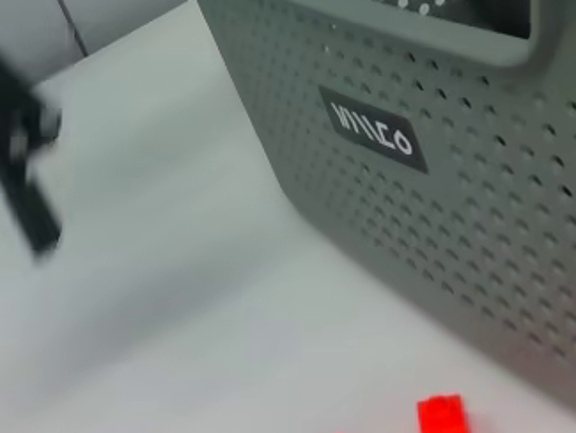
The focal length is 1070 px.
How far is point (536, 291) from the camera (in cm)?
32.9
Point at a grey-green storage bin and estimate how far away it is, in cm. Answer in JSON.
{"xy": [534, 219], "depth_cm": 30.7}
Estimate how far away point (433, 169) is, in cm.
34.1
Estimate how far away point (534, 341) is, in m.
0.349
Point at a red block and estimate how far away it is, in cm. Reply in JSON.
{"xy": [443, 423], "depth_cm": 37.2}
